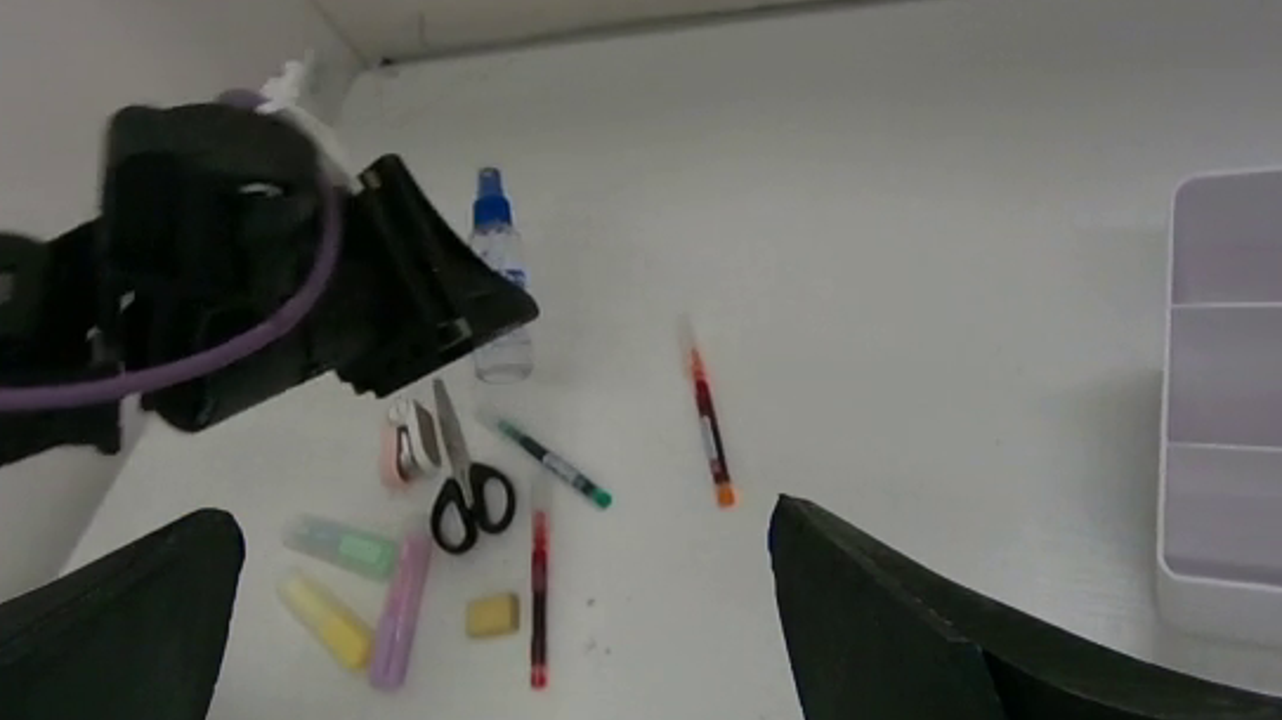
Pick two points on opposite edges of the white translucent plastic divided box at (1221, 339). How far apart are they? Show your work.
Actual size ≈ 18.8 cm
Edge pixels: (1221, 175), (1221, 636)
Size in the image = 636 − 175 = 461 px
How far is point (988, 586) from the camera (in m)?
0.454
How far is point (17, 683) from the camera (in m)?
0.087
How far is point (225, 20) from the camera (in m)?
0.936
